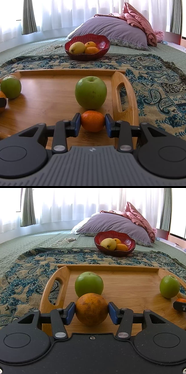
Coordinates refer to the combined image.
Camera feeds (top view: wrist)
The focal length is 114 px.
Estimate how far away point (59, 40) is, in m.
1.19
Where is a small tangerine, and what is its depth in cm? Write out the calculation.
Location: (92, 120)
Endpoints: (92, 132), (93, 110)
Span in pixels = sqrt((93 - 92)^2 + (132 - 110)^2) = 22 px
Real span ≈ 2.7 cm
Distance from the camera = focal length * real span / span in pixels = 114 * 2.7 / 22 = 14.0 cm
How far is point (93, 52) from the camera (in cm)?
47.6
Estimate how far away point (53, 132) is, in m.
0.09
